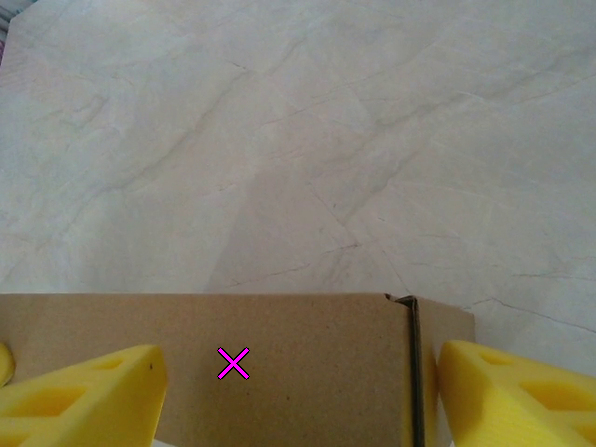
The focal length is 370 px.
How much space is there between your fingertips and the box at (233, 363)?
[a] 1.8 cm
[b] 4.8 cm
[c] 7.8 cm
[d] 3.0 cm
[a] 1.8 cm

